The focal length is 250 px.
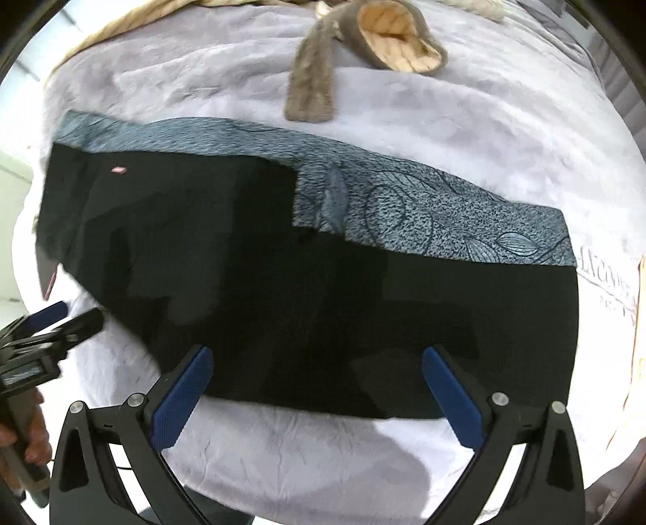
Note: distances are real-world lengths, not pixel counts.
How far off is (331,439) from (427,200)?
0.565ft

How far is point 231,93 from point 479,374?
30.3cm

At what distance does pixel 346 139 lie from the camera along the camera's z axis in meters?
0.174

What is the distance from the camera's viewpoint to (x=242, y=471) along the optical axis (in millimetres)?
134

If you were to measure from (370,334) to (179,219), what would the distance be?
160 millimetres

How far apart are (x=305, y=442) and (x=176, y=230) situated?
177 millimetres

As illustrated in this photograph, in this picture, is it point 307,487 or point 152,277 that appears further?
point 152,277

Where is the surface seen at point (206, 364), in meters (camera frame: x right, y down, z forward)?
(-0.055, 0.044, 0.106)

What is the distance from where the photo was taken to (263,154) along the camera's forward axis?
172mm

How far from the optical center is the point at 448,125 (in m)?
0.161

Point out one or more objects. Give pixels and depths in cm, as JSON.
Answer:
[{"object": "blue-grey leaf-print cloth", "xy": [404, 202], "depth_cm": 15.6}, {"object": "pale bed cover", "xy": [444, 121], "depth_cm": 16.1}, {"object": "black pants", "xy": [307, 291], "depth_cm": 14.9}]

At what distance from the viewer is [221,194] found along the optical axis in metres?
0.166

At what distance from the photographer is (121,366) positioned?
0.152 meters

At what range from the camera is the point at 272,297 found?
151 millimetres

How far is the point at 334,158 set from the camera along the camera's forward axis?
0.541ft

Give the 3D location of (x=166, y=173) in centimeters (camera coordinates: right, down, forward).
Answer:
(-13.2, -8.7, 17.5)
